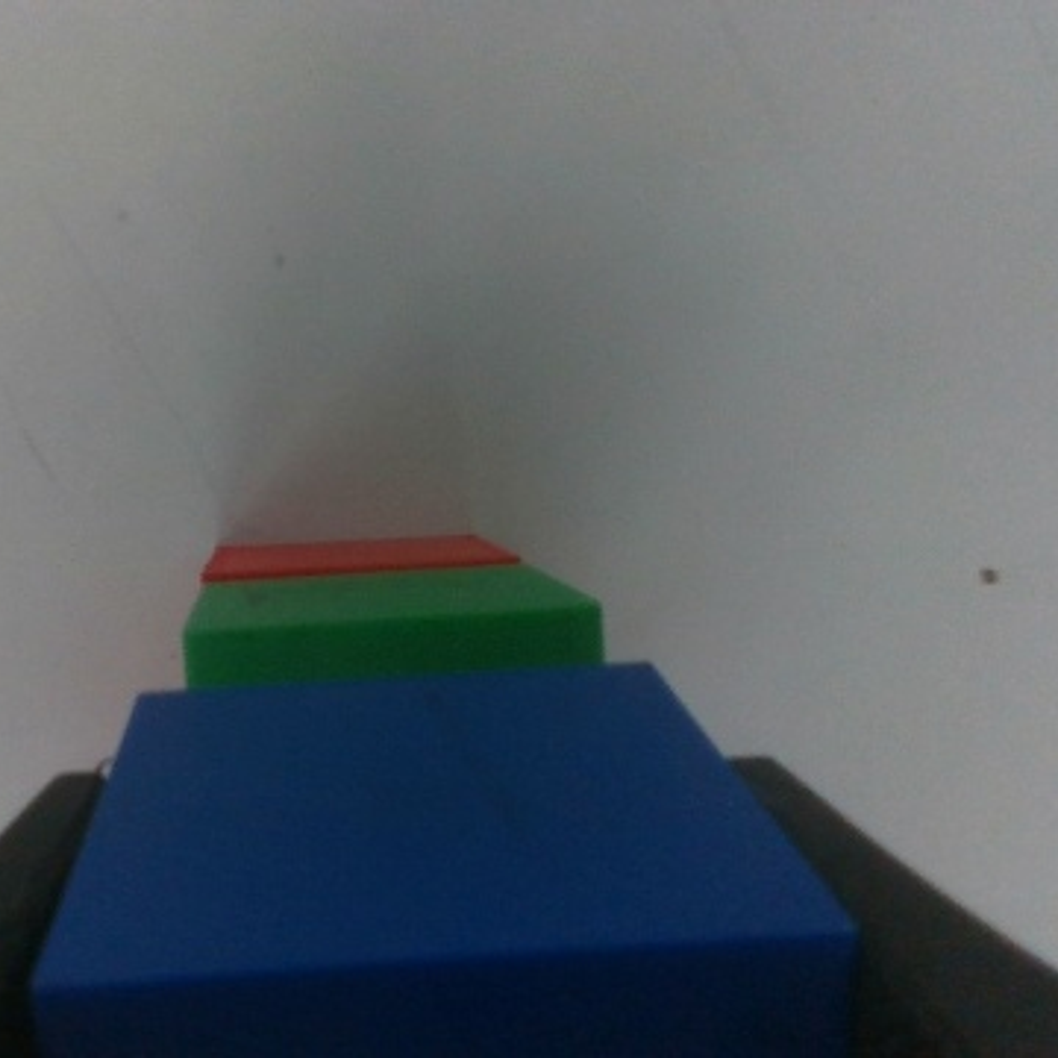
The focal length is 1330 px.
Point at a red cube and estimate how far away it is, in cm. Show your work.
Pixel: (360, 553)
Edges: (206, 564), (505, 551)
Apparent span = √((505 − 206)² + (564 − 551)²) = 299 px
Real span ≈ 5.4 cm
Depth = focal length × real span ÷ apparent span = 1330 × 5.4 ÷ 299 = 24.0 cm
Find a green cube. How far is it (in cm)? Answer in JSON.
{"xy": [392, 624], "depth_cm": 16.0}
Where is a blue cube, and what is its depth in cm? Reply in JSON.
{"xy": [448, 865], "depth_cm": 12.4}
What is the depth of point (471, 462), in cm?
25.5
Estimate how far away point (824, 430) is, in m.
0.260
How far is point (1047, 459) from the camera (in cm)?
26.3
